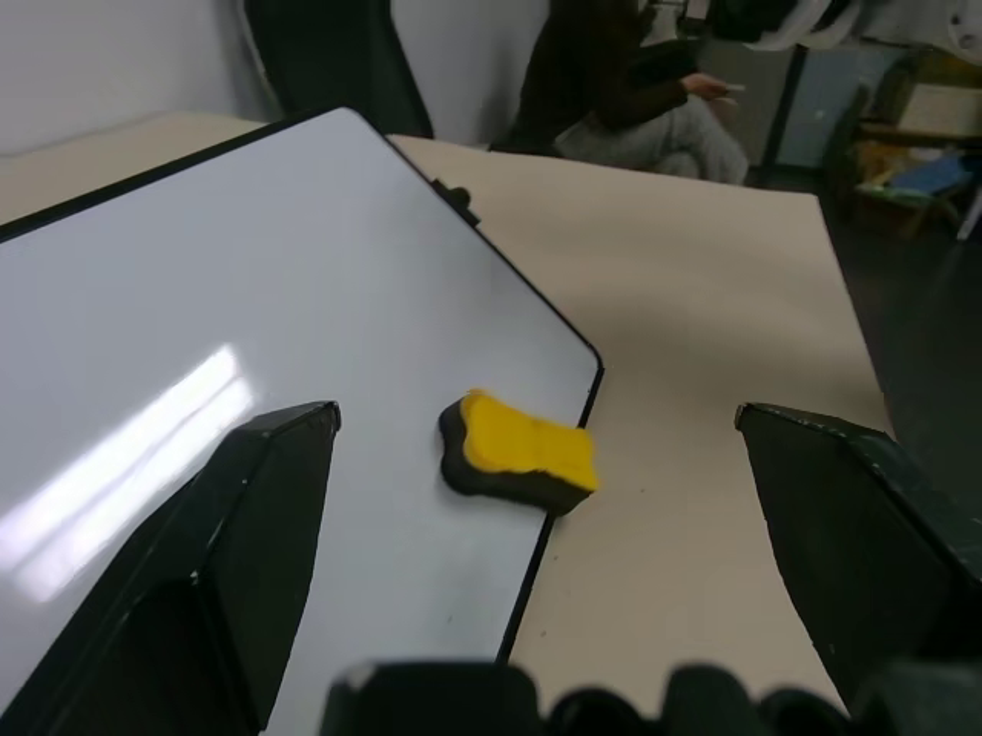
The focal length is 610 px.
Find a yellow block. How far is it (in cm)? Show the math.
Location: (519, 450)
Edge pixels: (439, 429), (596, 489)
Size in pixels = √((596 - 439)² + (489 - 429)²) = 168 px
Actual size ≈ 6.9 cm
Depth = focal length · actual size / size in pixels = 610 · 6.9 / 168 = 25.1 cm
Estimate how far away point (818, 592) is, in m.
0.079
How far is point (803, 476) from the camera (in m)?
0.084
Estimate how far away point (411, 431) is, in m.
0.218
